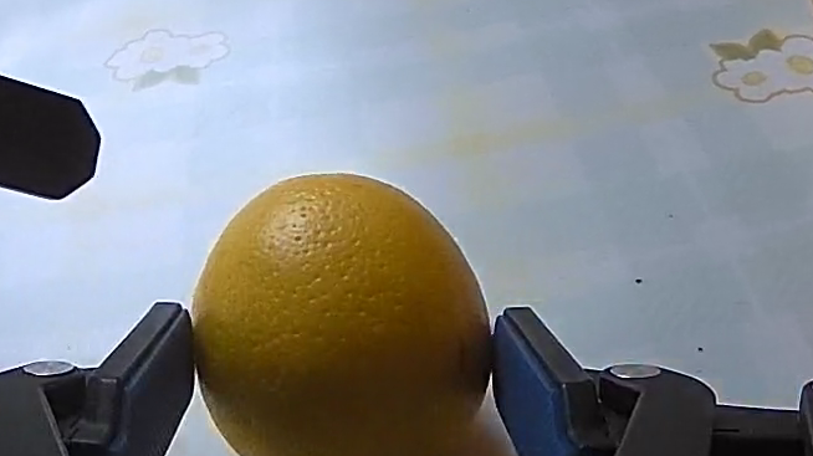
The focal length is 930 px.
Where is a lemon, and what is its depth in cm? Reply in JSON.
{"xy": [341, 322], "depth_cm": 12.1}
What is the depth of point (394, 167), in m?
0.253
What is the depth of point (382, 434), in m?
0.124
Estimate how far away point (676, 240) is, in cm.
21.0
